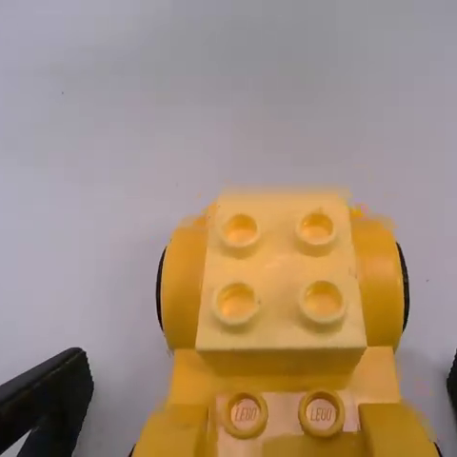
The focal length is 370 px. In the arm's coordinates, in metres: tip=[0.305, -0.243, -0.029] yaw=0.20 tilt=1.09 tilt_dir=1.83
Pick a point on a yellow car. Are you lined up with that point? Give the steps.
Yellow car: at (282, 370)
Where the gripper would land if lowered vertically: (271, 366)
Offset right in the image ≈ 0.004 m
Offset up in the image ≈ -0.006 m
Image right, in the arm's axes = (cos(yaw), sin(yaw)) = (cos(0.20), sin(0.20)) = (0.980, 0.199)
Image up, in the arm's axes = (-sin(yaw), cos(yaw)) = (-0.199, 0.980)
Move = offset right * image right + offset up * image up = 0.004 * (0.980, 0.199) + (-0.006) * (-0.199, 0.980) = (0.005, -0.005) m
New position = tip + move = (0.305, -0.243) + (0.005, -0.005) = (0.310, -0.248) m
Distance to move = sqrt(0.005^2 + (-0.005)^2) = 0.007 m
Lined up (within 0.02 m)? 0.007 < 0.02, so yes
